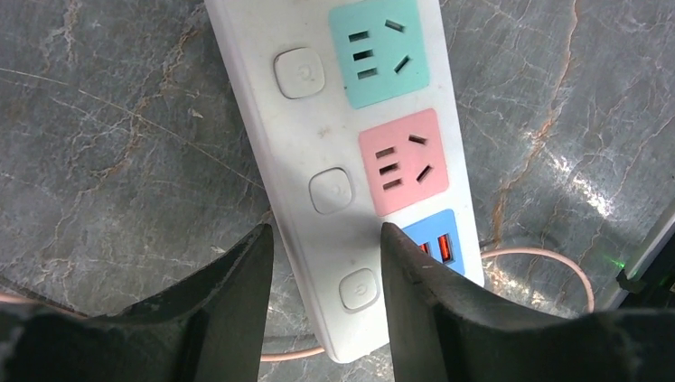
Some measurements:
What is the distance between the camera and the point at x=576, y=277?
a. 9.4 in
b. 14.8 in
a
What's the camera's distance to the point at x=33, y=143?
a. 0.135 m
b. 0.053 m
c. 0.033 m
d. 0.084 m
a
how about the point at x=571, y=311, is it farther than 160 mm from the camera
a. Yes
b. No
a
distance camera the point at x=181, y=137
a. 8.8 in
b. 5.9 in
b
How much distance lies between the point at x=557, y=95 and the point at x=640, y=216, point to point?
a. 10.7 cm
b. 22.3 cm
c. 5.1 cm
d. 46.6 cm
a
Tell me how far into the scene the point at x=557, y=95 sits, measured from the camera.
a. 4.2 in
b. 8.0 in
b
